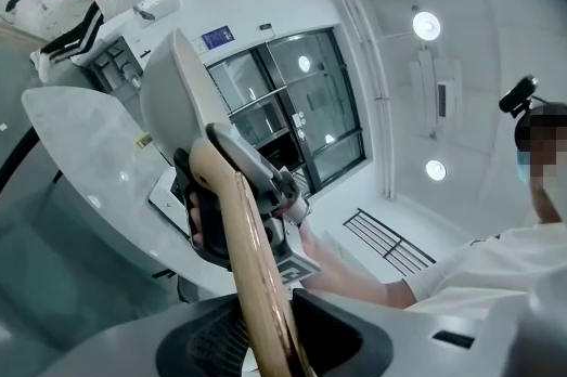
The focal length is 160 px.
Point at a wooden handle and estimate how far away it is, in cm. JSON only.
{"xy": [280, 355], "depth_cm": 7.1}
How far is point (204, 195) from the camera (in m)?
0.142
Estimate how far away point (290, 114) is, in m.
3.018
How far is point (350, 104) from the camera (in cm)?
349.4
